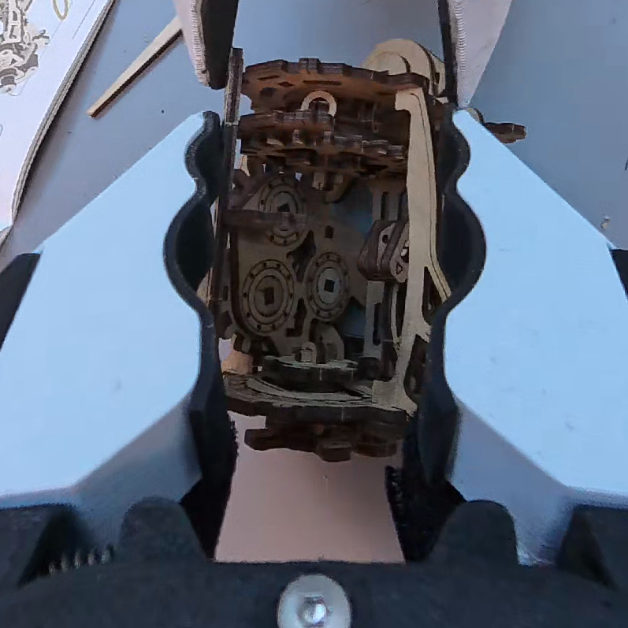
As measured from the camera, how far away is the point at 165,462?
7.6 cm

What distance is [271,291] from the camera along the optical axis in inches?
5.76

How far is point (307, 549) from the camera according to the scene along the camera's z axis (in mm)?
211

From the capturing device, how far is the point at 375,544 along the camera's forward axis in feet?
0.68

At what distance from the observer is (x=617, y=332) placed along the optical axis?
80 mm

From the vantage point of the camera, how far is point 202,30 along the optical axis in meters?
0.13

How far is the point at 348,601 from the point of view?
5.8cm

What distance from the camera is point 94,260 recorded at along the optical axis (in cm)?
9.3

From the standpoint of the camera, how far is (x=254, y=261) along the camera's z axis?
0.477 feet
